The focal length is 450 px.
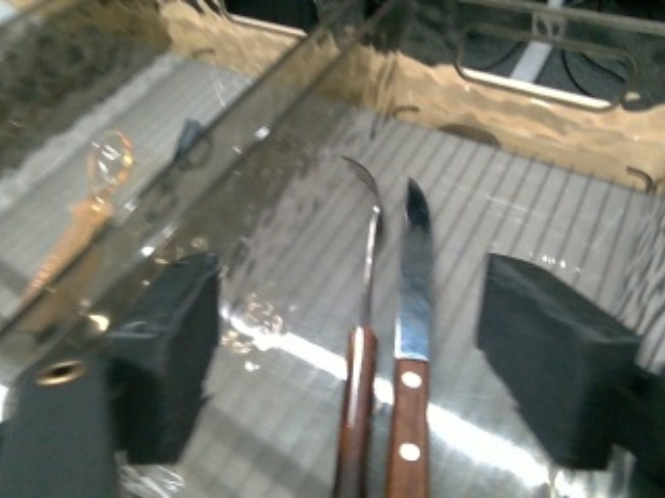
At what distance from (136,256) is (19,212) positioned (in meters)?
0.15

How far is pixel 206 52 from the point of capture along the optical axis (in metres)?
0.34

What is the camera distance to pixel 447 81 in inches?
10.54

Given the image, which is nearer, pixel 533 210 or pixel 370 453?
pixel 370 453

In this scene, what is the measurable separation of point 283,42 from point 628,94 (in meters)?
0.21

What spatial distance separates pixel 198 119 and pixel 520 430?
0.858 ft

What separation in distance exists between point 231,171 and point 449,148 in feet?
0.48

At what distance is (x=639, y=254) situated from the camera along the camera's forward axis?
0.692ft

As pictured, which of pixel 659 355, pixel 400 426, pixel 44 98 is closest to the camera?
pixel 659 355

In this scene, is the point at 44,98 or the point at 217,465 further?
the point at 44,98

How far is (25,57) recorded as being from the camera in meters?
0.26

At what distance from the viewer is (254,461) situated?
0.18m

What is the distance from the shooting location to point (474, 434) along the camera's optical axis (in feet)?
0.58

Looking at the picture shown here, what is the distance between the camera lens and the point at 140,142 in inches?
11.56

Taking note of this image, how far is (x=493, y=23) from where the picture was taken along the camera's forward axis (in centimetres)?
23.4

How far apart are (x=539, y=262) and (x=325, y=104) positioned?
0.419 feet

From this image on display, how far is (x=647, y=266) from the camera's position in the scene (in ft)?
0.62

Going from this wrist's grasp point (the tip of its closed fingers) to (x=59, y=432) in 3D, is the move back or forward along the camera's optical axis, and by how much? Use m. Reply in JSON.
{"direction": "back", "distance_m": 0.060}

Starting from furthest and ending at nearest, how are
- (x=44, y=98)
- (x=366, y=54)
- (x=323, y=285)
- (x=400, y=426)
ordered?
(x=44, y=98), (x=366, y=54), (x=323, y=285), (x=400, y=426)

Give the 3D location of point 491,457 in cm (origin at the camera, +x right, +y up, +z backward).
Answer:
(5.9, -7.8, -17.2)

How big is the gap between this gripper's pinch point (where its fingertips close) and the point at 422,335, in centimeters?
9.5

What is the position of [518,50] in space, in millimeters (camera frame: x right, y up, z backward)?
(96, 103, -238)

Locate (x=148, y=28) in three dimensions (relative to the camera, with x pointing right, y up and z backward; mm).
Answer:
(-139, 167, -331)

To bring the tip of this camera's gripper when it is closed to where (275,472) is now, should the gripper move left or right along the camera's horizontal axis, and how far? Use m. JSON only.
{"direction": "left", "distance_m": 0.024}

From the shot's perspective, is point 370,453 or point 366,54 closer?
point 370,453

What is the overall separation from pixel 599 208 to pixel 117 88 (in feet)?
1.03

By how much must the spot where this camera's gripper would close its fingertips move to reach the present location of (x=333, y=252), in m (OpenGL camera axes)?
(-0.002, 0.005, -0.118)
